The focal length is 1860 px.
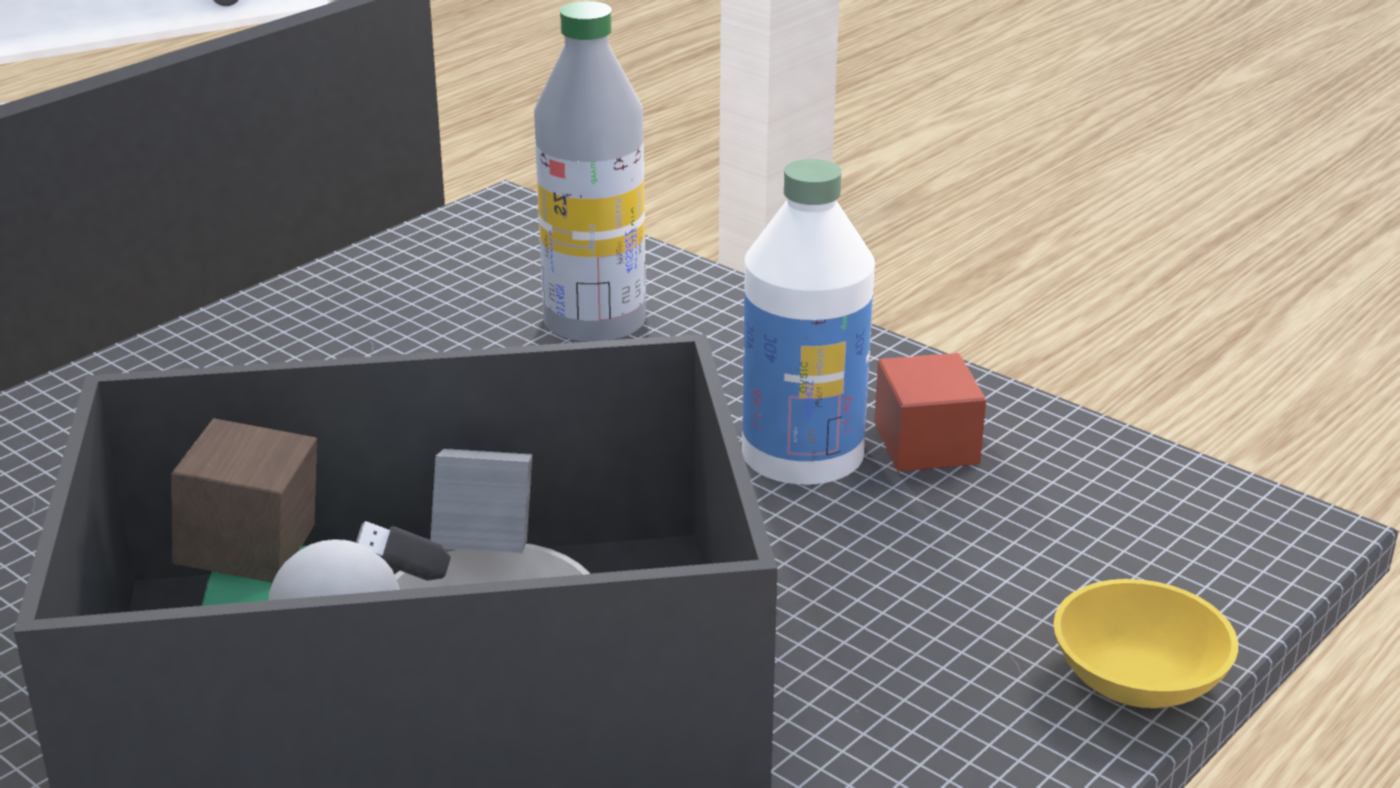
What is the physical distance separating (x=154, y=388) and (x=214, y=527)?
0.308ft

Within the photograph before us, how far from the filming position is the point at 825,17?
104.54 inches

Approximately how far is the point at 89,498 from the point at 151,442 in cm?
6.5

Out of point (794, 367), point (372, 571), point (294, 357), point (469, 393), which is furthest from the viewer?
point (294, 357)

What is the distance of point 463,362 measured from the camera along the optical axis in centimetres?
90.6

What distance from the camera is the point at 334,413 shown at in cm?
91.0

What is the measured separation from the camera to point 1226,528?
3.249 feet

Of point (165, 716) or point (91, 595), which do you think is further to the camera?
point (91, 595)

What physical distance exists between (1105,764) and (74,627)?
1.459 ft

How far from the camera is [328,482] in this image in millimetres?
930

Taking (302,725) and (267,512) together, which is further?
(267,512)

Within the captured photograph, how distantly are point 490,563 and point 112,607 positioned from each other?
0.179 meters

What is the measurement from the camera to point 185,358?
114.6cm

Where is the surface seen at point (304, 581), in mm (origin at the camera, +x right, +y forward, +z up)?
(-165, 776, -78)

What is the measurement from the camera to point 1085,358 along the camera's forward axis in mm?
2606

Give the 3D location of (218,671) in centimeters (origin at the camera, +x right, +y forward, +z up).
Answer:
(-19.2, 74.1, -11.1)

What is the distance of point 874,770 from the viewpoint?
2.713 feet
